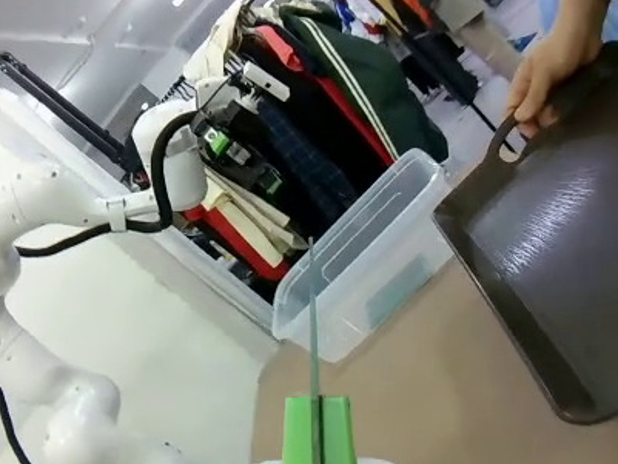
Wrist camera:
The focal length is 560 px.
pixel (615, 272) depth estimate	34.0 centimetres
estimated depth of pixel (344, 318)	74.3 centimetres
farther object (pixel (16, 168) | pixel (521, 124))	pixel (16, 168)
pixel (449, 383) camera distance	54.8 centimetres
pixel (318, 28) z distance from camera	178.1 centimetres
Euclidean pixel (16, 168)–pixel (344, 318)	158.3 centimetres
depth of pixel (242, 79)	78.4 centimetres
